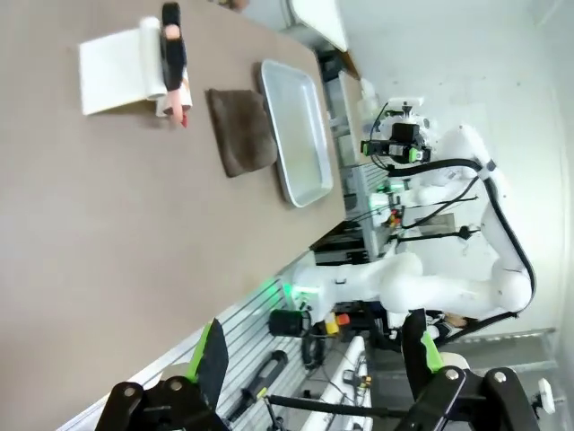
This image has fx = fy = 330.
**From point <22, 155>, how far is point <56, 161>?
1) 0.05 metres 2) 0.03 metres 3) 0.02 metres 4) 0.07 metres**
1)

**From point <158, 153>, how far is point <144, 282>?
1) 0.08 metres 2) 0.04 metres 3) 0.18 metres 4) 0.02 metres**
3)

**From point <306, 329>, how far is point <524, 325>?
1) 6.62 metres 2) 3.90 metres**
2)

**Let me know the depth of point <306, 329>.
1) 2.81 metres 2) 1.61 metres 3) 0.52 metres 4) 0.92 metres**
4)

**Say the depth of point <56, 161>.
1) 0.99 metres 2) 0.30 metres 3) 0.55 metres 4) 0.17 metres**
2)

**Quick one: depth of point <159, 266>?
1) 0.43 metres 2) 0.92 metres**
1)

